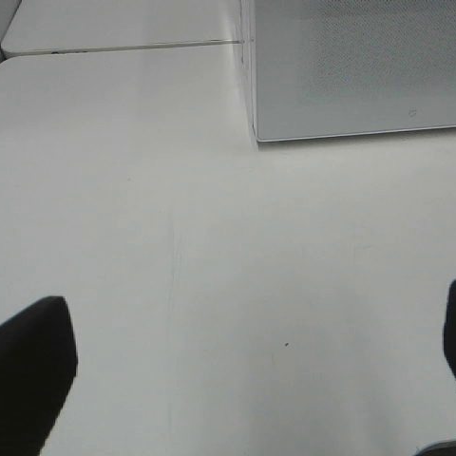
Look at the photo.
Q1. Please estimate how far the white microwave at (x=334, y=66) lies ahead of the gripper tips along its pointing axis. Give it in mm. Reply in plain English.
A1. 384 mm in the pointing direction.

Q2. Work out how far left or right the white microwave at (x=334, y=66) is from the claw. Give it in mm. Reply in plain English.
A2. It comes to 78 mm to the right.

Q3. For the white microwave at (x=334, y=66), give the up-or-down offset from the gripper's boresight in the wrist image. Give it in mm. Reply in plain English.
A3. Approximately 37 mm up.

